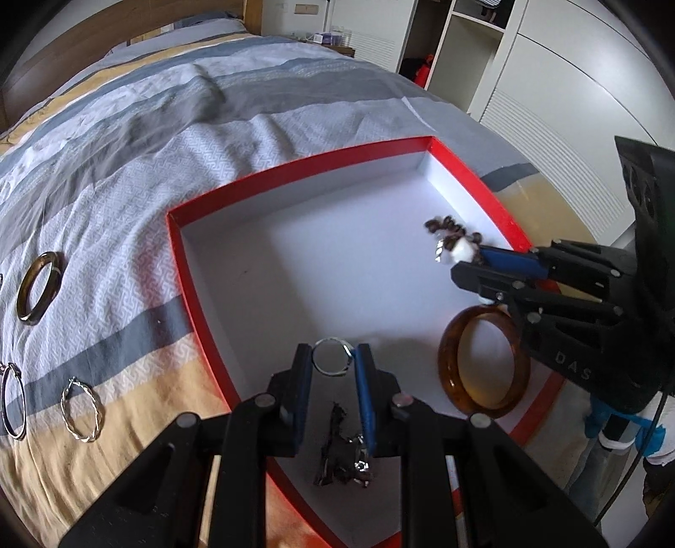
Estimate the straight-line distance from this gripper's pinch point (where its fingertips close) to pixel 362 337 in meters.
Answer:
0.019

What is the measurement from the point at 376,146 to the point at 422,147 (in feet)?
0.163

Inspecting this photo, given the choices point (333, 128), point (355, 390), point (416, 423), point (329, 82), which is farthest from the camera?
point (329, 82)

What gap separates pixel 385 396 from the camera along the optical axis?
0.267ft

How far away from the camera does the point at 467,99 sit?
1.106 m

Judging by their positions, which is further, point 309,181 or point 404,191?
point 404,191

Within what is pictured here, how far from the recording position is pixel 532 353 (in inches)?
3.18

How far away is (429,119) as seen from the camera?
0.279 metres

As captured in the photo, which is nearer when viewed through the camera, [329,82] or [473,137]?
[473,137]

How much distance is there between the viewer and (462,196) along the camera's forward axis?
182 mm

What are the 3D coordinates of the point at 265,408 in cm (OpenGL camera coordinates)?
(-2.1, -3.8, -7.1)

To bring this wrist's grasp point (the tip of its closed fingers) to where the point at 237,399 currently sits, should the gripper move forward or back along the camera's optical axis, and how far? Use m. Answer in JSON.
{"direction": "back", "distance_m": 0.035}

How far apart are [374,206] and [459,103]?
155.1cm

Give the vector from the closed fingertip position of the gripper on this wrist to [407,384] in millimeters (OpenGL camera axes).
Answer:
(40, -21, -1)

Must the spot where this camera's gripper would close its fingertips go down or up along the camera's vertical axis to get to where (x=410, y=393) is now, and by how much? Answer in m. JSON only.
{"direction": "down", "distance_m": 0.025}

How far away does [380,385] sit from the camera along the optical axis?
8.7cm

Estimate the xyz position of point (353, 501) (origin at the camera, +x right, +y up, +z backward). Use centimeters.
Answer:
(1.0, -11.1, -9.7)

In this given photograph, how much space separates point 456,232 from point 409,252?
0.038 metres

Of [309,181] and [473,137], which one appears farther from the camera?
[473,137]

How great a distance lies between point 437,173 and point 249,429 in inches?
8.52

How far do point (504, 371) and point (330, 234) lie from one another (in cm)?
15.1

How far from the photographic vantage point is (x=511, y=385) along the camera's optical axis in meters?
0.134

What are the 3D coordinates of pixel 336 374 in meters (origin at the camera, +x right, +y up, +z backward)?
(0.001, -0.047, -0.129)

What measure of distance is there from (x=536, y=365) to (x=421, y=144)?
194 mm

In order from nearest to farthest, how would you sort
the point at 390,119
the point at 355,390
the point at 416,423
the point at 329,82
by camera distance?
the point at 416,423 → the point at 355,390 → the point at 390,119 → the point at 329,82

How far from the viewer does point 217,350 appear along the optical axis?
104 millimetres

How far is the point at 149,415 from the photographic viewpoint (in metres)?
0.097
